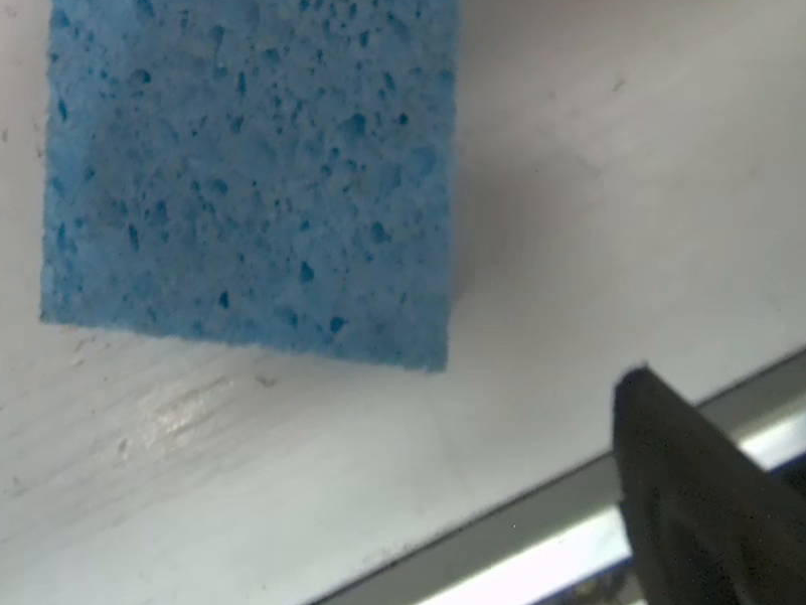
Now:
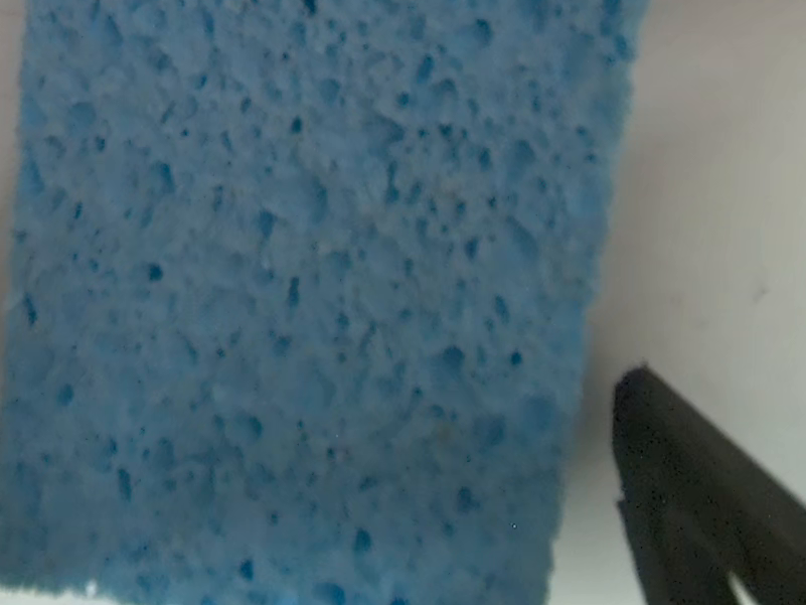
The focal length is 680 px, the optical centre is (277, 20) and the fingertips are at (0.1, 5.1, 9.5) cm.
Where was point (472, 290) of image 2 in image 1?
[367, 69]
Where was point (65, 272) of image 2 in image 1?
[85, 81]
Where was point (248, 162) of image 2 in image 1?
out of view
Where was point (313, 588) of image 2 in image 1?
[273, 311]
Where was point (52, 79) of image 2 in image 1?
out of view
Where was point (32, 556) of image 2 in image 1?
[73, 297]
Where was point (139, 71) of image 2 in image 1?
out of view
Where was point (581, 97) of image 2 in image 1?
out of view
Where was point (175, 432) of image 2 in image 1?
[167, 195]
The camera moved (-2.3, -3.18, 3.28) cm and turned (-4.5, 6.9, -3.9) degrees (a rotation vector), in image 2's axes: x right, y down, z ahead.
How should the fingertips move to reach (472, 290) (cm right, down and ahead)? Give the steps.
In image 1: (367, 69)
Lens distortion: small
Corrected for the turn = (367, 69) rotated by (4.5, -6.9, 3.9) degrees = (283, 18)
Parallax in y = 18 - 290 = -272 px
Pixels from centre = 18 - 20 = -2 px
Depth = (focal length * move down - pixels from centre * move ahead) / parallax = (680 * (-3.18) - (-2) * 3.28) / (-272) = (-2162.4 - (-6.56)) / (-272) = -2155.84 / (-272) = 7.9 cm
Right of the camera ≈ 2.3 cm
Down from the camera ≈ 2.9 cm
From the fingertips = (right, down, depth) - fingertips = (2.3, 2.9, 7.9) - (0.1, 5.1, 9.5) = (2.2, -2.2, -1.6) cm
Would closing now pinch that exact spot? no
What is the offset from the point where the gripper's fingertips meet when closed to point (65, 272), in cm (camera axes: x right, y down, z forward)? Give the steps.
In image 1: (85, 81)
Lens distortion: small
Corrected for the turn = (85, 81) rotated by (4.5, -6.9, 3.9) degrees = (-8, 12)
Parallax in y = 12 - 272 = -260 px
Pixels from centre = 12 - 20 = -8 px
Depth = (focal length * move down - pixels from centre * move ahead) / parallax = (680 * (-3.18) - (-8) * 3.28) / (-260) = (-2162.4 - (-26.24)) / (-260) = -2136.16 / (-260) = 8.2 cm
Right of the camera ≈ -2.5 cm
Down from the camera ≈ 2.8 cm
From the fingertips = (right, down, depth) - fingertips = (-2.5, 2.8, 8.2) - (0.1, 5.1, 9.5) = (-2.6, -2.3, -1.3) cm
Would closing now pinch that exact spot? no
